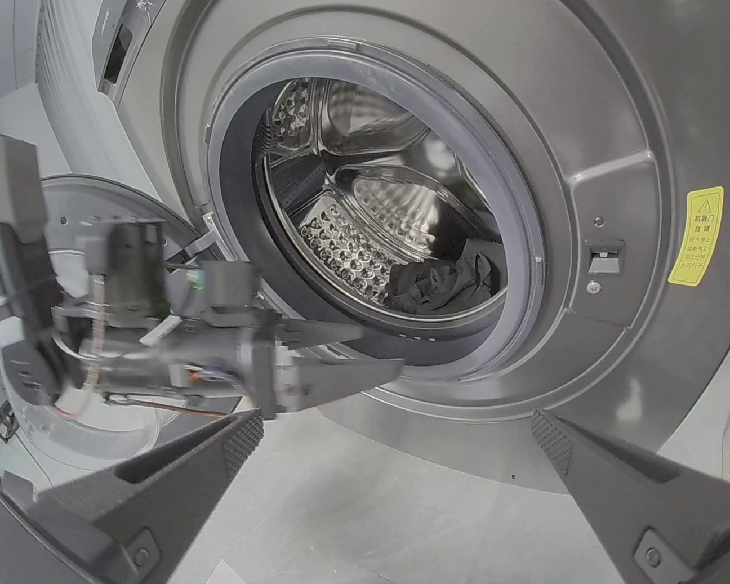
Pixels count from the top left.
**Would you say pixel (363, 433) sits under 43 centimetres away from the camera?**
No.

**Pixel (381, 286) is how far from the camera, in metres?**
0.520 metres.

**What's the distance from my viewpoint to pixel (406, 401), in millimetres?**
364 millimetres.

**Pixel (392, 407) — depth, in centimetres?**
40.0 centimetres.

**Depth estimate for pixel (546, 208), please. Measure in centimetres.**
13.1 centimetres.

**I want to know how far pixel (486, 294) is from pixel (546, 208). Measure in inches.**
10.7 inches.

